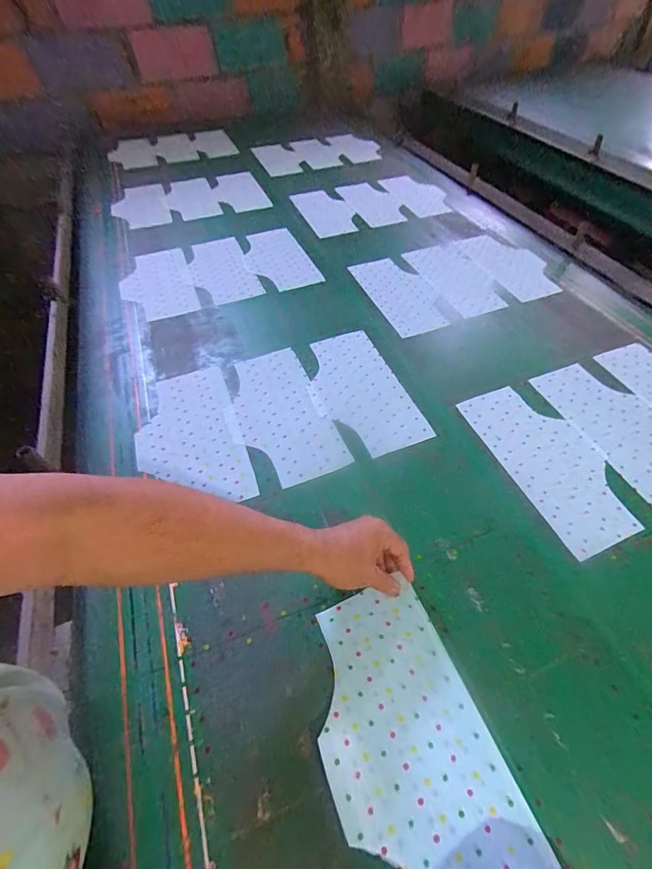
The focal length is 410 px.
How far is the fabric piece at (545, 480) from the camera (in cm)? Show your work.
Opposite edges: (496, 390), (618, 543)
Real size ≈ 32.2 cm
Apparent size = √((618 − 496)² + (543 − 390)²) = 196 px
Depth = focal length × real size / apparent size = 410 × 32.2 / 196 = 67.4 cm
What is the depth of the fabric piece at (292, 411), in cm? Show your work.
Opposite edges: (247, 360), (314, 479)
Real size ≈ 24.6 cm
Apparent size = √((314 − 247)² + (479 − 360)²) = 137 px
Depth = focal length × real size / apparent size = 410 × 24.6 / 137 = 73.6 cm
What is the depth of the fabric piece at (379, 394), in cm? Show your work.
Opposite edges: (321, 341), (398, 450)
Real size ≈ 25.3 cm
Apparent size = √((398 − 321)² + (450 − 341)²) = 133 px
Depth = focal length × real size / apparent size = 410 × 25.3 / 133 = 78.0 cm
